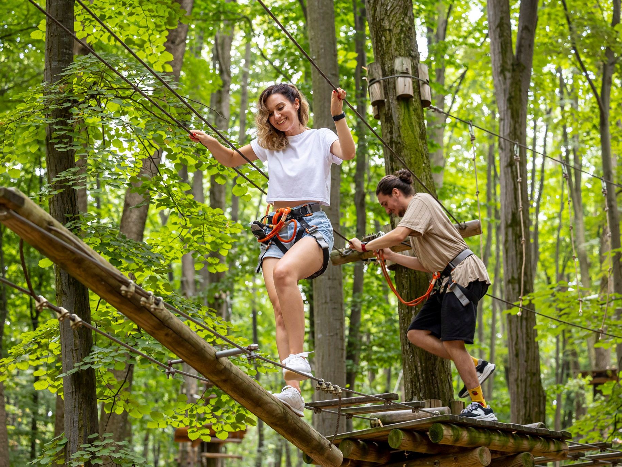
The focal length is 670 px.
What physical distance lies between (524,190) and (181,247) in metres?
4.79

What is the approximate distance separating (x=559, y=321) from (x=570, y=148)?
1219cm

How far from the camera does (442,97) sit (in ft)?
49.9

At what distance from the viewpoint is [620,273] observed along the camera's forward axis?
10.2 metres

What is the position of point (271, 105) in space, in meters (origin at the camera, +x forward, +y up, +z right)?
(3.69, 0.70, -0.22)

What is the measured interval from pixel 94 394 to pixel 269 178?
7.40 ft

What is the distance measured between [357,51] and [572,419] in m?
15.1

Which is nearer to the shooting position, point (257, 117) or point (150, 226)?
point (257, 117)

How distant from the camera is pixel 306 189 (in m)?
3.65

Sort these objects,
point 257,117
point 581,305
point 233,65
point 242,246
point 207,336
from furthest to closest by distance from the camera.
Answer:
1. point 233,65
2. point 242,246
3. point 581,305
4. point 207,336
5. point 257,117

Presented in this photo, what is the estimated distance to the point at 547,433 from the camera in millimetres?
4698

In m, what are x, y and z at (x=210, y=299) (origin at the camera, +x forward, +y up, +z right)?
(12.29, -1.22, -1.85)

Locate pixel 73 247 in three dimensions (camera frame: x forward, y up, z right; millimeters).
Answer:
(2608, -55, -923)

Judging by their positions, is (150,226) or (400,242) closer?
(400,242)

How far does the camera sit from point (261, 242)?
12.2ft

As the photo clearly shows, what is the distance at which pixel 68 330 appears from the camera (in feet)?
15.9

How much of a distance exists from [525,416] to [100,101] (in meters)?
6.05

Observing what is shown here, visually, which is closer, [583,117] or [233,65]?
[583,117]

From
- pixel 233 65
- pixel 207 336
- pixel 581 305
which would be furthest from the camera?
pixel 233 65

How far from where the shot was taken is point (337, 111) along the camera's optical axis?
3.57m

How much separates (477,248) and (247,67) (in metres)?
8.93

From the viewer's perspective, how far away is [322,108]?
8227mm

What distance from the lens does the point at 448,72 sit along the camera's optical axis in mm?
20757
